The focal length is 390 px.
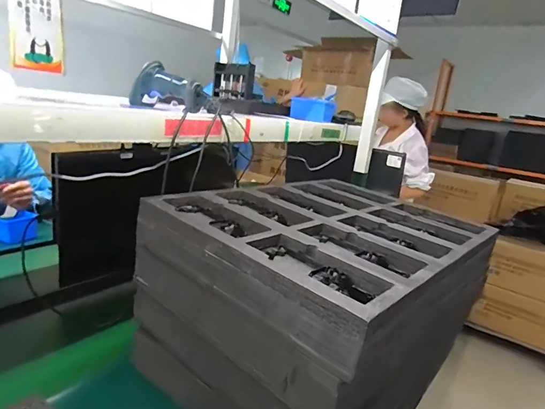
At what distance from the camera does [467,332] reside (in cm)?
228.1

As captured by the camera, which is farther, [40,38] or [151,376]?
[40,38]

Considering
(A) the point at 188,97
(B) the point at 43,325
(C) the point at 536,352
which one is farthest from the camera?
(C) the point at 536,352

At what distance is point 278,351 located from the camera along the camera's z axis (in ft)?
1.550

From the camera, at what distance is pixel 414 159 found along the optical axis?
187.8 cm

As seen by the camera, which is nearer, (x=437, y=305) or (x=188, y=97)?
(x=437, y=305)

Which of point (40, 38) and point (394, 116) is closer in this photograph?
point (394, 116)

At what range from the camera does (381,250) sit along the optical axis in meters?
0.618

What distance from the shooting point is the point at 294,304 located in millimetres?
452

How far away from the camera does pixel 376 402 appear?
0.495 metres

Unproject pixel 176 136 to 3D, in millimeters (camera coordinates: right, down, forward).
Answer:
(-169, -119, 685)

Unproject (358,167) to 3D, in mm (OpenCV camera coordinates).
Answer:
(302, -131, 1368)

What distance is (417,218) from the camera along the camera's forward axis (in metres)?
0.825

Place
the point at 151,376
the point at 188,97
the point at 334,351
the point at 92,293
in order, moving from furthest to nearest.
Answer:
the point at 92,293 → the point at 188,97 → the point at 151,376 → the point at 334,351

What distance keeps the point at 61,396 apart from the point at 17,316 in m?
0.319

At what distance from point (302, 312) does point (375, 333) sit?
81 millimetres

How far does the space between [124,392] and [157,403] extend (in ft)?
0.190

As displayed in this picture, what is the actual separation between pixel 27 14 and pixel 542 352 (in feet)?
11.286

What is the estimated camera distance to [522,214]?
8.157 ft

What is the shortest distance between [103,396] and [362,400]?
1.395 feet

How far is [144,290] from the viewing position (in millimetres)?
670

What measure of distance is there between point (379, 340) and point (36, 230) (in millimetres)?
1183

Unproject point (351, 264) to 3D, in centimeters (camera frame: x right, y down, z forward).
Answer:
(10.8, 8.2, 53.3)
